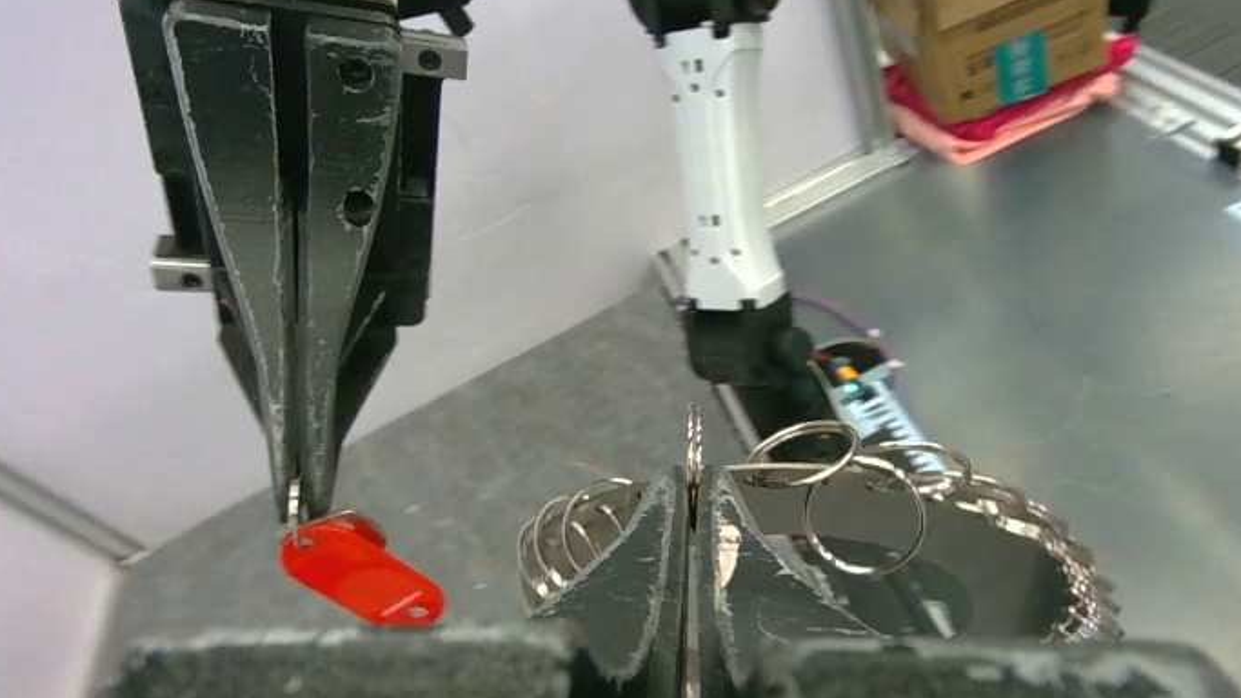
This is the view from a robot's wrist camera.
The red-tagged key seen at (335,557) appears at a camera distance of 19.7 cm.
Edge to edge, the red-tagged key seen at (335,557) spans 2.0 cm.
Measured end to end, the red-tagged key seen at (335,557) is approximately 4.3 cm.
